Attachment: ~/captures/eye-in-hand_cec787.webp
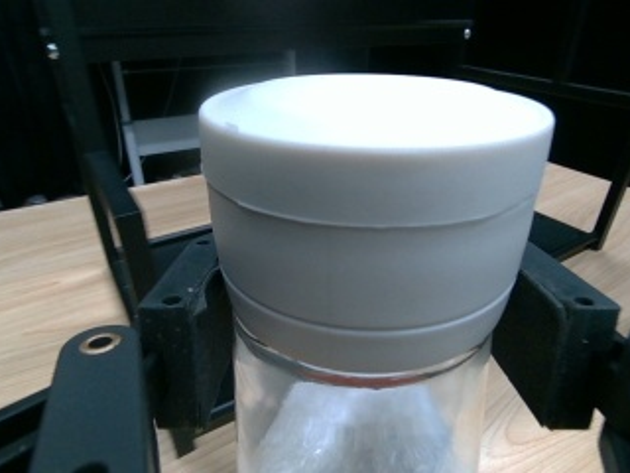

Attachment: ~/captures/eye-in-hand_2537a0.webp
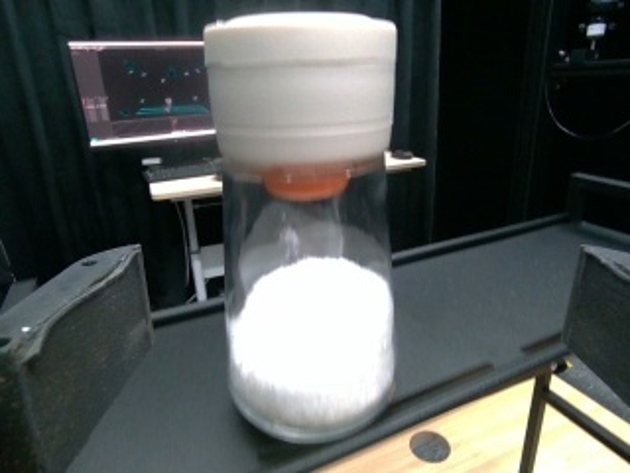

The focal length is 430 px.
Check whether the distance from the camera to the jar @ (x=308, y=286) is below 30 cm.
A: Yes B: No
A
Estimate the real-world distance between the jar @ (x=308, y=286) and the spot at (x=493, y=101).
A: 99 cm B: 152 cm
B
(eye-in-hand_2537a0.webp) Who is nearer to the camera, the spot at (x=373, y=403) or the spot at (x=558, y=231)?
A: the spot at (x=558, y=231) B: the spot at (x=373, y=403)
B
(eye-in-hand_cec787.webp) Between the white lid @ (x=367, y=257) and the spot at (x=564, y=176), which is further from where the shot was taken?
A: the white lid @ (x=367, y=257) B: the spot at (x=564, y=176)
B
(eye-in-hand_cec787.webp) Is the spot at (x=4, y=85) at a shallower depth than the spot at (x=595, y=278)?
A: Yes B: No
B
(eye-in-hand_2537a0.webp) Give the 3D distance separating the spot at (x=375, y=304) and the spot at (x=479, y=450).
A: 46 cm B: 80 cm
A
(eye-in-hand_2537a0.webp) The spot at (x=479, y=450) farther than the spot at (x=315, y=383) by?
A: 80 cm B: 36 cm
B
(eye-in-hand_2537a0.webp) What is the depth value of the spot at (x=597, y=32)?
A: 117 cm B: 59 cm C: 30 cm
A
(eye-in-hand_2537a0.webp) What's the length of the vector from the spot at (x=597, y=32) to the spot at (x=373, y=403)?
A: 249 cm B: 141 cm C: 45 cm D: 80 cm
B
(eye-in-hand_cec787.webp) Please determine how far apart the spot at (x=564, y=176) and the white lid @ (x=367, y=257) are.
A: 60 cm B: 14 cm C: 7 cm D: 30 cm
A
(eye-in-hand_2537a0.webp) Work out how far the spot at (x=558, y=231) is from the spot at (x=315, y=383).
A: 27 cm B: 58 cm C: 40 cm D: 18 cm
A
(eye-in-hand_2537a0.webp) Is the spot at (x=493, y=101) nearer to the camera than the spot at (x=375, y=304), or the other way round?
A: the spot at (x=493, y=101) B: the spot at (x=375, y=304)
B
